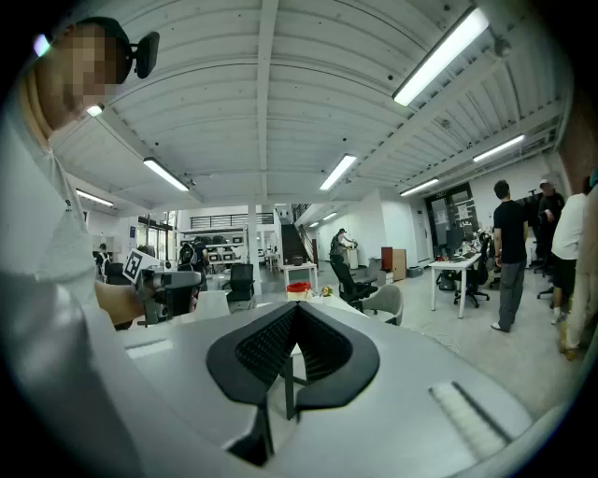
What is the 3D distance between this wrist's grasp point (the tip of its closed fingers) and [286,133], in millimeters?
2345

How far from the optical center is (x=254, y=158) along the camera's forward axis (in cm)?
239.4

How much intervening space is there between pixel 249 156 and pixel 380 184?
3713 millimetres

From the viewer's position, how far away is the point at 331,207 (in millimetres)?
5142

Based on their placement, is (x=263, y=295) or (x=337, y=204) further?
(x=337, y=204)

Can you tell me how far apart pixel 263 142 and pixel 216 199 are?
2.857m

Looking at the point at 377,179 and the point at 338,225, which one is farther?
the point at 338,225

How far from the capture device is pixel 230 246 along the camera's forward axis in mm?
3343

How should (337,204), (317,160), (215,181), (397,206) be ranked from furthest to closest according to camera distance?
(337,204) > (397,206) > (215,181) > (317,160)

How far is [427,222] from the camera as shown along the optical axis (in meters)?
4.365

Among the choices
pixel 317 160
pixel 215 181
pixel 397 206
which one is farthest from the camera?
pixel 397 206

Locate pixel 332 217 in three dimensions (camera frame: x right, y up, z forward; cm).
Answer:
(140.5, 65.2, 607.2)

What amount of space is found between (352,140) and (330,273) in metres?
4.458

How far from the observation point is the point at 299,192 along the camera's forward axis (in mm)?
4293

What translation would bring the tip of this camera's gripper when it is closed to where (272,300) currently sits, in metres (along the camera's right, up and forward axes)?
(-0.673, -1.605, 3.143)

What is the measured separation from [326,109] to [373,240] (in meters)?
3.933

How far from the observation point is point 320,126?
69.29 inches

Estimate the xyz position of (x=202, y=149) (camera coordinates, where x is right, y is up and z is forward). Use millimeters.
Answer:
(-1621, 1380, 1872)

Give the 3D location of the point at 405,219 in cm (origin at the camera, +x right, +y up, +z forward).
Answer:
(347.9, 43.0, 405.3)

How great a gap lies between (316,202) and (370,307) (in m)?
3.655

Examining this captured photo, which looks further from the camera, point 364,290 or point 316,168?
point 316,168

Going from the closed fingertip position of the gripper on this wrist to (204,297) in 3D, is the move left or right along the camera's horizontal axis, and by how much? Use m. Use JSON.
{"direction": "left", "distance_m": 0.810}

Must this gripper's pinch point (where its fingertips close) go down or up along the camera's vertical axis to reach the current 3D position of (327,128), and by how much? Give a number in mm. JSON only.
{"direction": "up", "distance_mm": 1604}

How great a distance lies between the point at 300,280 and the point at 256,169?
136.80 inches

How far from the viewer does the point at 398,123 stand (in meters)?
1.566

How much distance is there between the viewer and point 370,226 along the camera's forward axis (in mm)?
4388

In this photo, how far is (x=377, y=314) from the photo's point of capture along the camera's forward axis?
1999 mm
